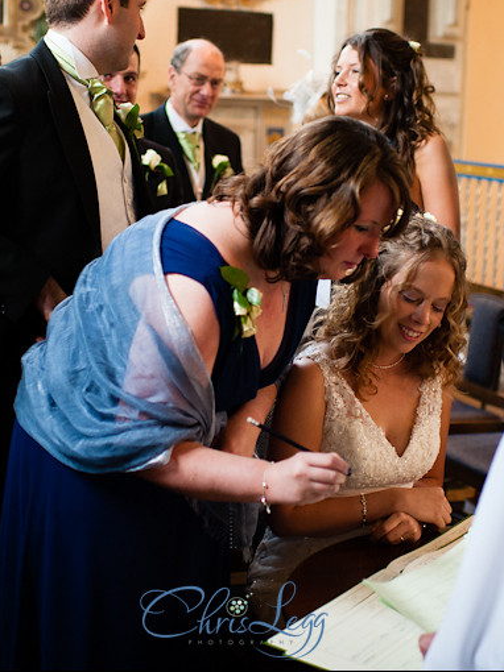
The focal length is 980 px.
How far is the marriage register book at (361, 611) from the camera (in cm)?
148.6
